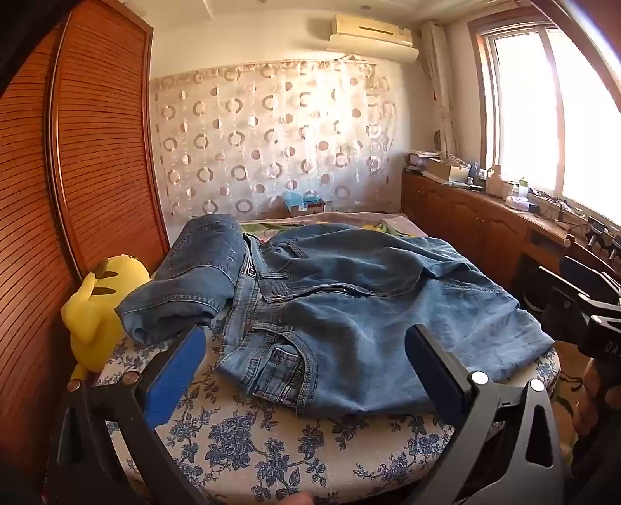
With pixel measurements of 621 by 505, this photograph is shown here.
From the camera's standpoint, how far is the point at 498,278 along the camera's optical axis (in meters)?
1.082

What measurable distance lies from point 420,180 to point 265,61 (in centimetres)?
165.4

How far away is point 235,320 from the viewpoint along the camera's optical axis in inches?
12.34

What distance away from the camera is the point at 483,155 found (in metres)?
1.395

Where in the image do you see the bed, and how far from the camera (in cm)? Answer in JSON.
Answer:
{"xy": [272, 447], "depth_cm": 16.3}

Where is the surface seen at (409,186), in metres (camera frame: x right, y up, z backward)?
(0.946, 0.685, -1.948)

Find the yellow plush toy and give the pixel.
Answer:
[97,311]

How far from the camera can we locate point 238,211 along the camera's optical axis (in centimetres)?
197.3

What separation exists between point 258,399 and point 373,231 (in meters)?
0.403

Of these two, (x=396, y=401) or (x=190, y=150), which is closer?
(x=396, y=401)

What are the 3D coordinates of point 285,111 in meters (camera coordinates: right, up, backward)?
(-0.159, 1.224, -1.665)

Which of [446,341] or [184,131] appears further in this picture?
[184,131]

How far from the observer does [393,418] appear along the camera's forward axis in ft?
0.601

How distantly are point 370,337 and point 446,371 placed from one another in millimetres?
226

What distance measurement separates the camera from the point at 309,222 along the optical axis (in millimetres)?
1366

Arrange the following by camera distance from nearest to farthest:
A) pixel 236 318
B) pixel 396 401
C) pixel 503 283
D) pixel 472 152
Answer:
1. pixel 396 401
2. pixel 236 318
3. pixel 503 283
4. pixel 472 152

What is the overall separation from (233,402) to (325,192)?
1988mm

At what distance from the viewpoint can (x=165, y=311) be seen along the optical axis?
0.256 metres

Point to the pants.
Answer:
[349,311]

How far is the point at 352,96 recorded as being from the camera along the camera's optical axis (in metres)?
1.658
